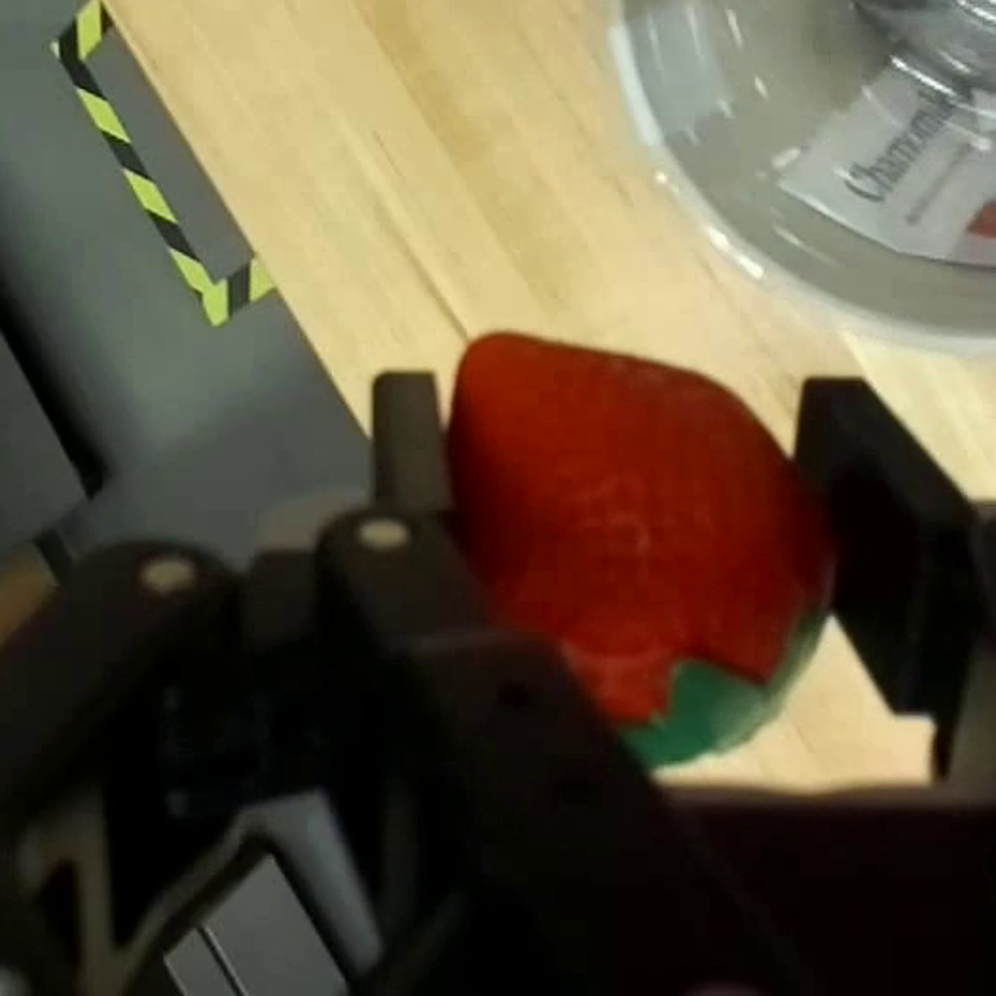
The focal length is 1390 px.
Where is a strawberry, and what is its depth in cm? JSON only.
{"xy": [623, 532], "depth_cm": 14.2}
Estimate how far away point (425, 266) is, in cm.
42.4
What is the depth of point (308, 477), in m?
2.291
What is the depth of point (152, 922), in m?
0.114
